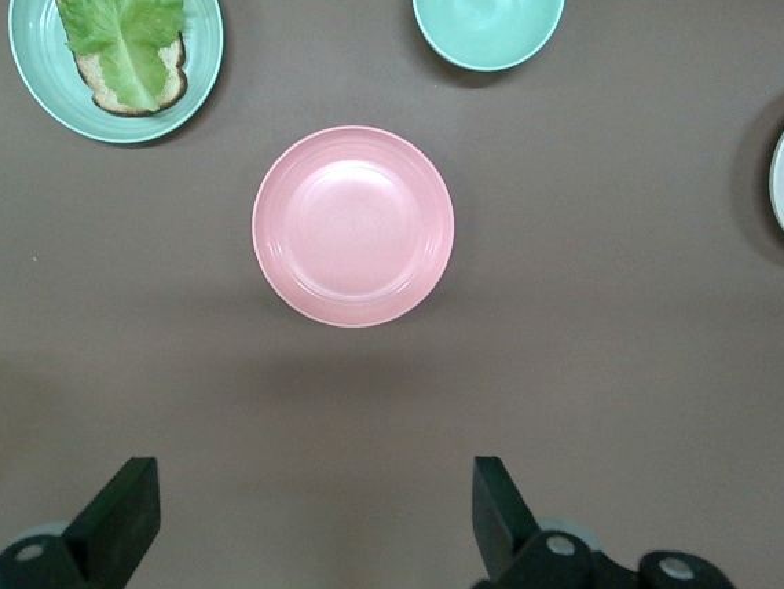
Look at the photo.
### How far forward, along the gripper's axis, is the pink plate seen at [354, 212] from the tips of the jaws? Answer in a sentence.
The pink plate seen at [354, 212] is 37.9 cm ahead.

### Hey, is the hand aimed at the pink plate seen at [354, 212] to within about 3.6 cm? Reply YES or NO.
NO.

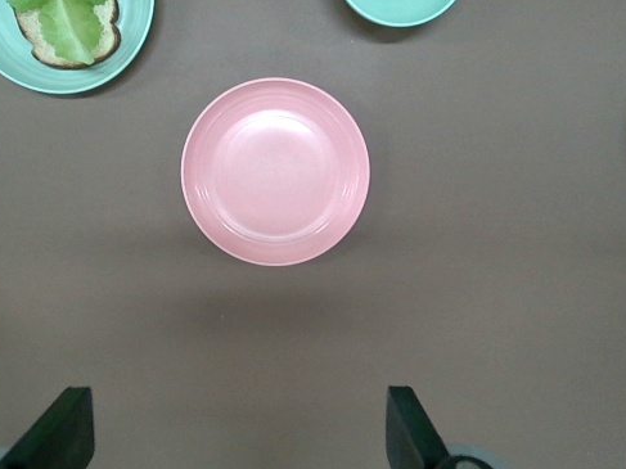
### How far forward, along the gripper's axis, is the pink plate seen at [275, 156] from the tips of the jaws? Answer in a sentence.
The pink plate seen at [275, 156] is 37.9 cm ahead.

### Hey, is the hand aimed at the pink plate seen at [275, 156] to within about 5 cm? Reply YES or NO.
NO.

